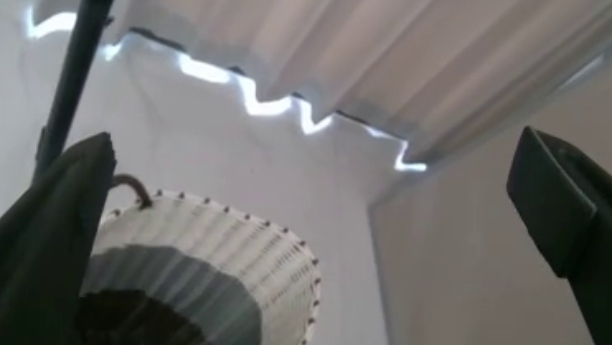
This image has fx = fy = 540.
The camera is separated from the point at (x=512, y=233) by 1.18 m.
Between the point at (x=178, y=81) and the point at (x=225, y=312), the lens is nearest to the point at (x=225, y=312).
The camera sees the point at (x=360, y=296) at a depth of 1.38 m.
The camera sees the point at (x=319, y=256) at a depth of 1.37 m.
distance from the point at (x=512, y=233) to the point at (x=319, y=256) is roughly 0.46 m
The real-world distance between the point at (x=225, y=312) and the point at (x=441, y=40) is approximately 0.86 m.
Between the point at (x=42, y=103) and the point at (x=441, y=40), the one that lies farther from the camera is the point at (x=441, y=40).
